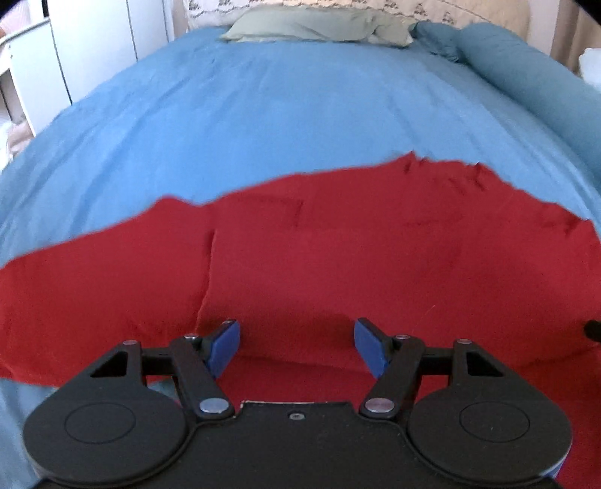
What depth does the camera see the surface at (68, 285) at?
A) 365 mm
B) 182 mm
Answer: B
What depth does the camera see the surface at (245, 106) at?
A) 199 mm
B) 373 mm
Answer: B
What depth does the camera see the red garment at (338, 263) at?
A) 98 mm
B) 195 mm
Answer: B
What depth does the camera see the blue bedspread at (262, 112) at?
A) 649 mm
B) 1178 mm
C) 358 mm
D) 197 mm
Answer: C
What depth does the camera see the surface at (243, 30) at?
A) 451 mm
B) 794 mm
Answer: B
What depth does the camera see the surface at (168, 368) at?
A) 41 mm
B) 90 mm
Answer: B
